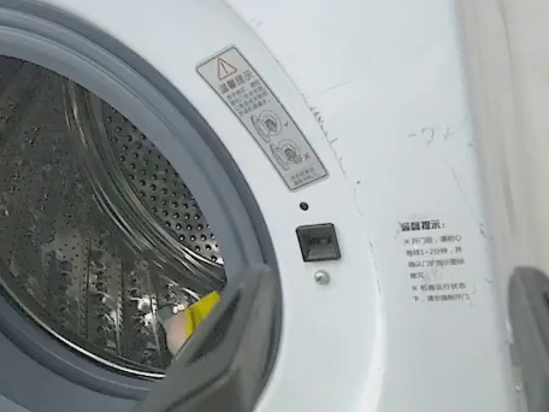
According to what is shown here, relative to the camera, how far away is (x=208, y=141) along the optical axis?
0.34 meters

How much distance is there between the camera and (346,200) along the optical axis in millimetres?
313

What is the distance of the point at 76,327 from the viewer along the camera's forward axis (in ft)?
1.95

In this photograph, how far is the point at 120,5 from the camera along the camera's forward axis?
0.32 m

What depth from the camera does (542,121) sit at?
74.5 cm

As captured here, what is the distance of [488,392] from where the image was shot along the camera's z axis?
0.30 meters

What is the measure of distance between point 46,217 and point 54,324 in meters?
0.10

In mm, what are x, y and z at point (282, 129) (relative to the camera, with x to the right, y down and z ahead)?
(4, -40, 314)

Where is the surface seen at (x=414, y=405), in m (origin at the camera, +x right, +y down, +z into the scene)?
(0.079, 0.114, 0.322)

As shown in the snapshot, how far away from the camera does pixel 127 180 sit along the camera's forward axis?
653mm

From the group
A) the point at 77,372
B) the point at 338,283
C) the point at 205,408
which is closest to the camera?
the point at 205,408

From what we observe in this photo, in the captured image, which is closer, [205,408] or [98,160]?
[205,408]

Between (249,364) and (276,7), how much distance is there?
0.21 m

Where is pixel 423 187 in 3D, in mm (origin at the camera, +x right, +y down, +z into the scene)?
(70, -9, 275)

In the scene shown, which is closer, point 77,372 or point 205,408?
point 205,408

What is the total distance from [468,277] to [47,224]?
1.470 feet

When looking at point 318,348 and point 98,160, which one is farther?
point 98,160

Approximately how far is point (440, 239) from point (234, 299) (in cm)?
19.9

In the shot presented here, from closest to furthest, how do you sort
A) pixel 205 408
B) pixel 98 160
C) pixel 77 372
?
pixel 205 408
pixel 77 372
pixel 98 160

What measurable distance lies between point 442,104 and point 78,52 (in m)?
0.20

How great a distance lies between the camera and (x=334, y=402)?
368mm

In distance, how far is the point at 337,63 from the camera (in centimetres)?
27.0

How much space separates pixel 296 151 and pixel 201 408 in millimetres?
242
